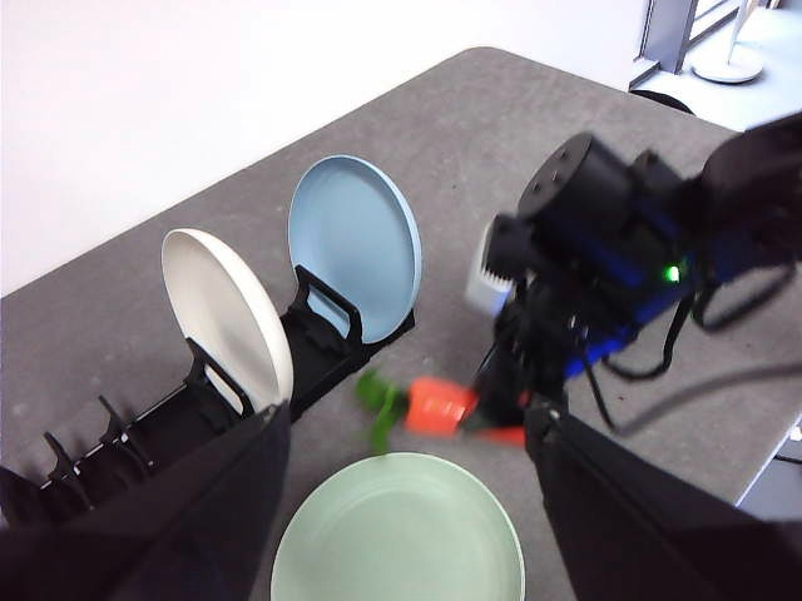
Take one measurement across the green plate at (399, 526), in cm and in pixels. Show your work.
True size ≈ 18.8 cm
Edges: (288, 527), (511, 527)
Size in pixels = 511 − 288 = 223 px
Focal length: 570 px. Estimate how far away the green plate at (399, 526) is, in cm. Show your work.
Depth = focal length × true size / size in pixels = 570 × 18.8 / 223 = 48.1 cm
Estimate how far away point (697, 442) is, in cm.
53.5
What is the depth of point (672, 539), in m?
0.076
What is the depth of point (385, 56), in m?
1.004
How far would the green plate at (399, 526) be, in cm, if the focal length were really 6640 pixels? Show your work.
Depth = focal length × true size / size in pixels = 6640 × 18.8 / 223 = 559.8 cm
